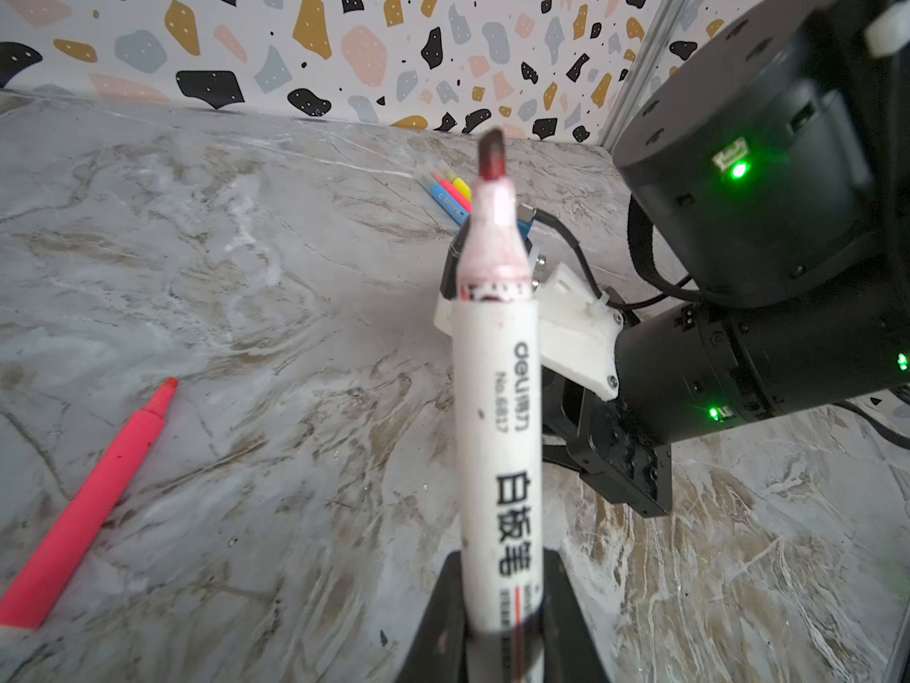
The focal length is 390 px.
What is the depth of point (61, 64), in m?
0.36
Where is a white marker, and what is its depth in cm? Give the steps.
Pixel: (495, 316)
Endpoints: (455, 407), (540, 404)
Apparent size = √((540 - 455)² + (407 - 404)²) = 85 px
Real size ≈ 1.4 cm
Depth = focal length × real size / apparent size = 390 × 1.4 / 85 = 6.4 cm
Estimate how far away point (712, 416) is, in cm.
16.1
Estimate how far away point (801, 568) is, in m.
0.32
